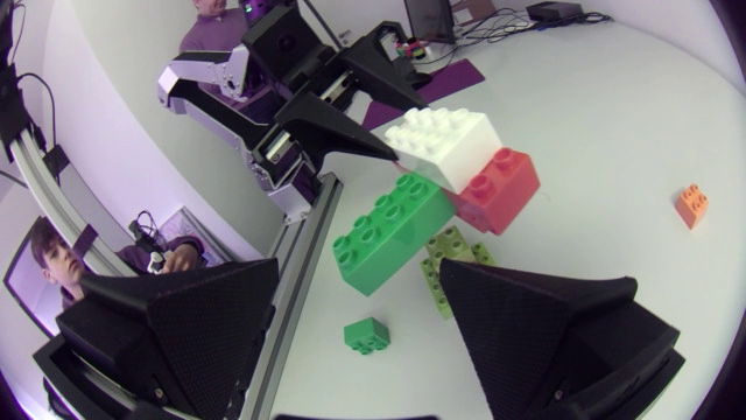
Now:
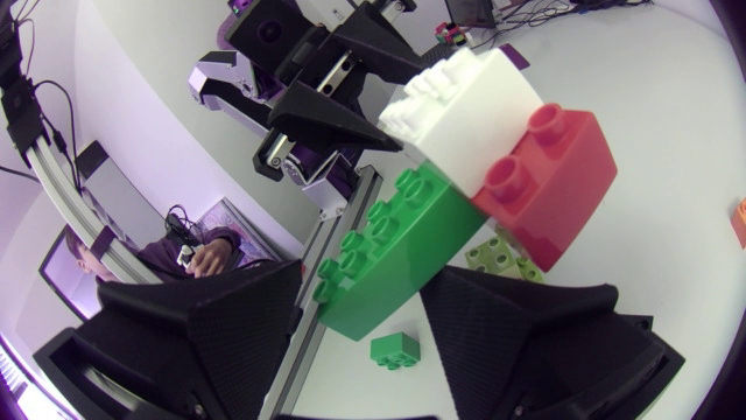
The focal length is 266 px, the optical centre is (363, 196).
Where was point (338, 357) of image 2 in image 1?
[311, 345]
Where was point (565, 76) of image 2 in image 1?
[518, 90]
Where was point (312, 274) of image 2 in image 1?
[282, 272]
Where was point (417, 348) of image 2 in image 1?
[386, 332]
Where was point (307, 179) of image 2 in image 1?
[275, 183]
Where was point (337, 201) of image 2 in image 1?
[301, 205]
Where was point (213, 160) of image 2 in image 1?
[174, 168]
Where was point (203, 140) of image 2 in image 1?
[165, 147]
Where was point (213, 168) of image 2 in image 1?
[174, 176]
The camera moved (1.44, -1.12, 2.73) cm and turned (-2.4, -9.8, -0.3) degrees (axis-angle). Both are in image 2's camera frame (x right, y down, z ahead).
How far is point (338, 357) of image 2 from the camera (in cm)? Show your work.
Match in image 1: (311, 345)
Lens distortion: too large to triangulate
Depth ≈ 24.8 cm
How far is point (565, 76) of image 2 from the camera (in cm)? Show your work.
Match in image 1: (518, 90)
Lens distortion: too large to triangulate
Depth ≈ 31.9 cm
